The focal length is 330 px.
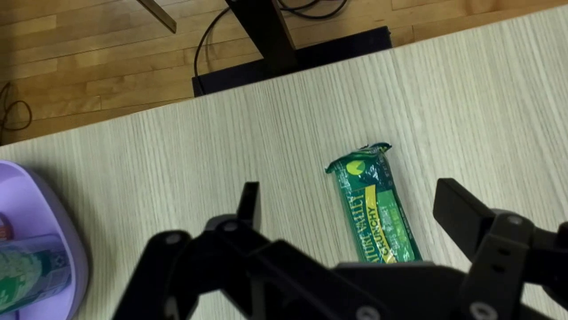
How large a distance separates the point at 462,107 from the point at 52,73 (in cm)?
141.7

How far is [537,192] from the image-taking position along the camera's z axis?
0.246 m

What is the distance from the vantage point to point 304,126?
28.2 cm

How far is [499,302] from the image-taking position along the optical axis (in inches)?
2.82

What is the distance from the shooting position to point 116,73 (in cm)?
117.0

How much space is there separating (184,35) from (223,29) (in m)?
0.145

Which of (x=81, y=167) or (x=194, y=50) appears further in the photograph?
(x=194, y=50)

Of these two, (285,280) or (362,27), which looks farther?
(362,27)

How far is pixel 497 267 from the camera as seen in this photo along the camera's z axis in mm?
86

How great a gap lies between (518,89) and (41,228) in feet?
1.423

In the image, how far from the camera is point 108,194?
1.004 feet

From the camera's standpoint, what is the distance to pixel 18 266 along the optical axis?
256mm

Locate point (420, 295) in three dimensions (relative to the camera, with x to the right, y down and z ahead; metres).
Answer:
(0.035, 0.035, 0.085)

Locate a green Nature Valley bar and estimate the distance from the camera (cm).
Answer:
[377, 217], 23.9 cm

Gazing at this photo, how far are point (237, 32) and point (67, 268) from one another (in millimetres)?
990

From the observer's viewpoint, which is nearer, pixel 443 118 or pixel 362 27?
pixel 443 118

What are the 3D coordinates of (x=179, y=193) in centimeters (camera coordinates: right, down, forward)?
(-9.6, 3.0, 29.5)

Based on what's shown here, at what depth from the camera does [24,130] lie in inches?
47.62
